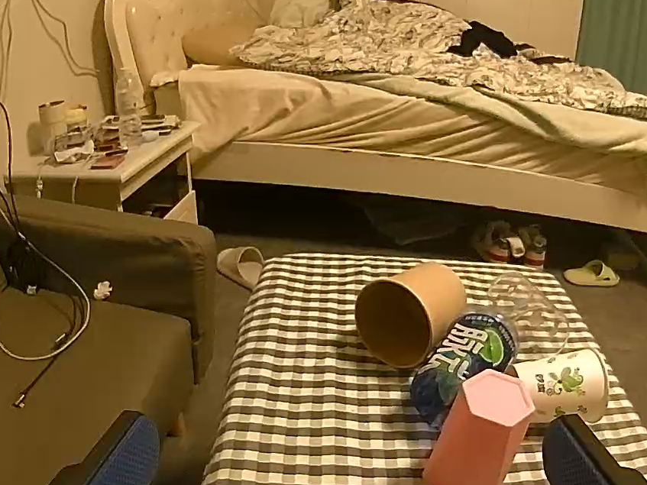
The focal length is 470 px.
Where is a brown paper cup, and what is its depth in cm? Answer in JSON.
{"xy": [402, 313], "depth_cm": 47.4}
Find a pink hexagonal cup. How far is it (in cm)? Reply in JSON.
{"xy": [470, 458], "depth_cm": 29.5}
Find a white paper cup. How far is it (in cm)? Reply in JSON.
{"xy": [567, 382], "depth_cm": 36.0}
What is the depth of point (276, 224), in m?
1.775
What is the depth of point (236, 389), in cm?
40.5
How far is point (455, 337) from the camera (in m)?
0.395
